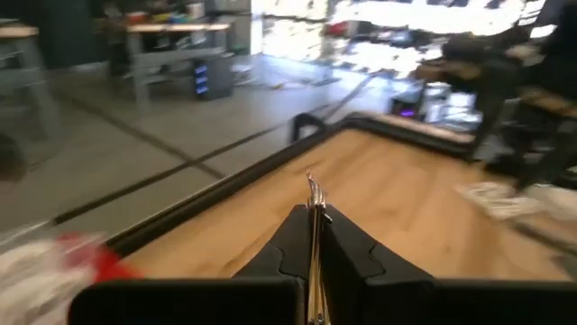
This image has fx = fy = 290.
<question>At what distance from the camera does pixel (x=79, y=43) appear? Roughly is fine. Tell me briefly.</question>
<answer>It's roughly 3.87 m from the lens.</answer>
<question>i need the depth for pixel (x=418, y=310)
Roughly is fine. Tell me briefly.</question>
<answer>I'd say 0.04 m.</answer>
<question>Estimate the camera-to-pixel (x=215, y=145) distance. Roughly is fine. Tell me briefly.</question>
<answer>I'd estimate 2.58 m.</answer>
